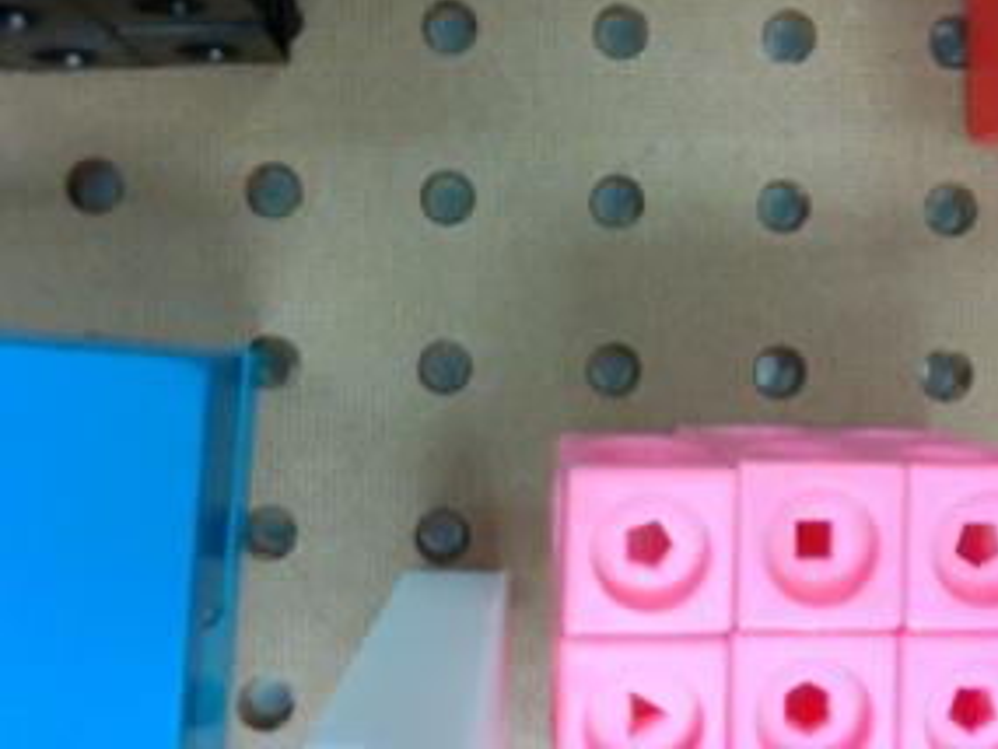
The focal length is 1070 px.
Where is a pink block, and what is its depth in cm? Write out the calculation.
Pixel: (628, 691)
Opposite edges: (555, 693), (723, 693)
Apparent span = 723 - 555 = 168 px
True span: about 1.9 cm
Depth = focal length * true span / apparent span = 1070 * 1.9 / 168 = 12.1 cm
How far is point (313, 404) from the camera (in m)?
0.159
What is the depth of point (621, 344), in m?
0.162
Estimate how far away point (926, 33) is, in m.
0.163
